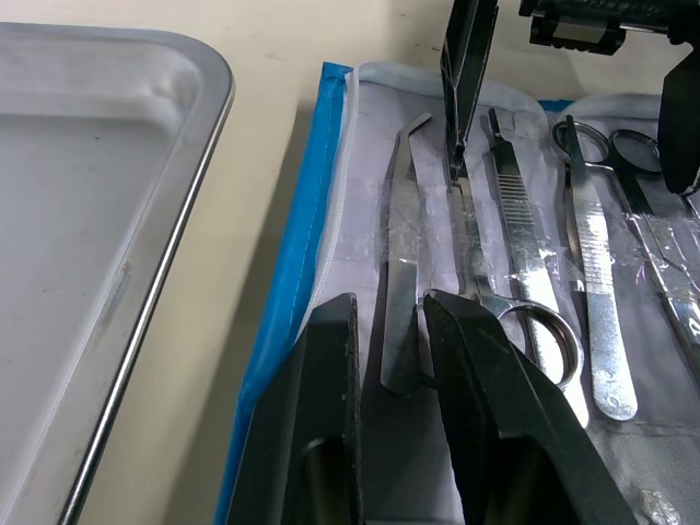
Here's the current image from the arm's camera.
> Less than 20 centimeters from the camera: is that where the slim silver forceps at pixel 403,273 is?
Yes
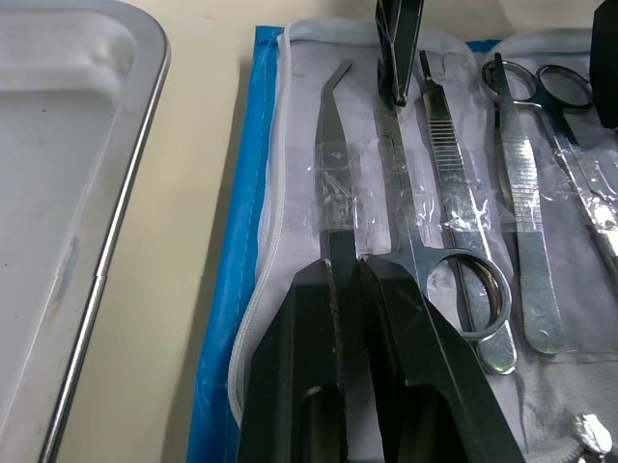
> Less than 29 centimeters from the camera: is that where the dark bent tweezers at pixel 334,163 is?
Yes
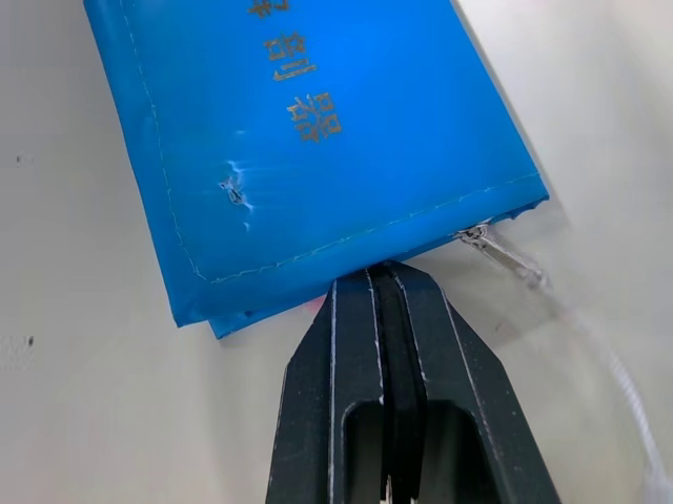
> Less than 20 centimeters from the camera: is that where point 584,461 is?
Yes
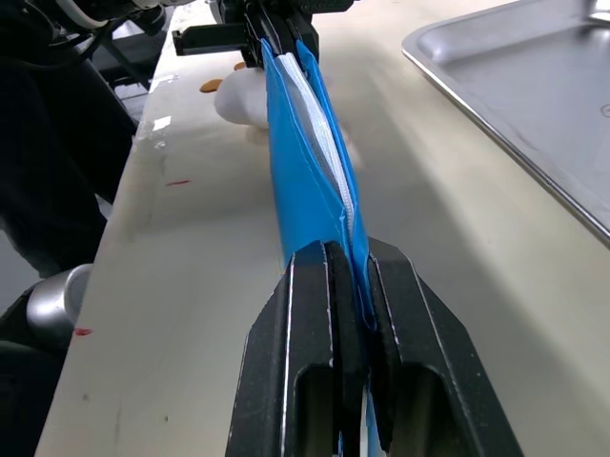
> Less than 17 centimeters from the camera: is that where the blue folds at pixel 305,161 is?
Yes
